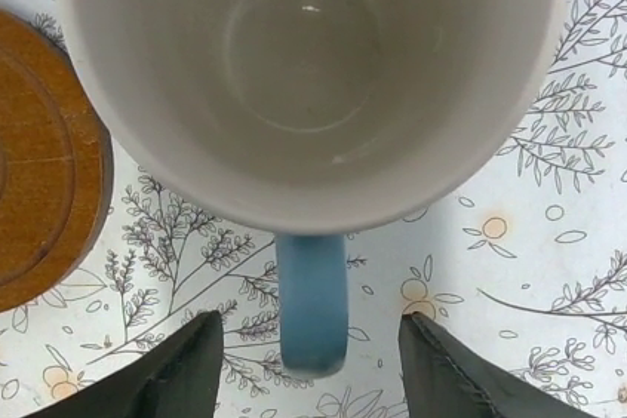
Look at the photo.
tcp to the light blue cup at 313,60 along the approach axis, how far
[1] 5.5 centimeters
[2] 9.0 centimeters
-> 2
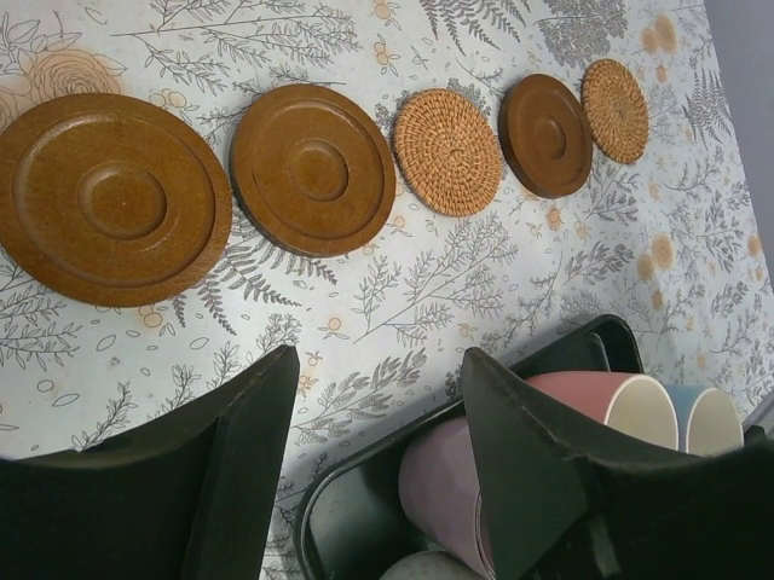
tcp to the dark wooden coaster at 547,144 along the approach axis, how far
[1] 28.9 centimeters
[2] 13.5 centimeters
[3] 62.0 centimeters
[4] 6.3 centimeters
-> 1
